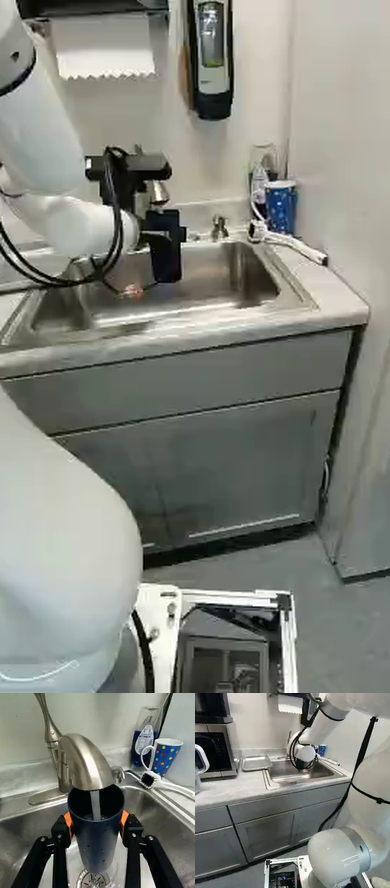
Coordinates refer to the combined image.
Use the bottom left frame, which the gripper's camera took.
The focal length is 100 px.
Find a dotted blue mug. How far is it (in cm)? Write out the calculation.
Position in the image: (166, 755)
Opposite edges: (148, 746), (172, 761)
Span in pixels = √((172 - 148)² + (761 - 746)²) = 28 px
Actual span ≈ 10.3 cm
Depth = focal length × actual span / span in pixels = 100 × 10.3 / 28 = 36.8 cm
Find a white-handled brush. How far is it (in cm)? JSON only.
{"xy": [185, 791], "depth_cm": 33.9}
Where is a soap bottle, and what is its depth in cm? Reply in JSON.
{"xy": [145, 738], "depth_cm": 38.7}
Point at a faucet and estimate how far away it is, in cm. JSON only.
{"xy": [83, 766], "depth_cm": 11.3}
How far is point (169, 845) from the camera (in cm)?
32.5
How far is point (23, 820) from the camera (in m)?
0.31
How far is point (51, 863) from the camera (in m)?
0.36
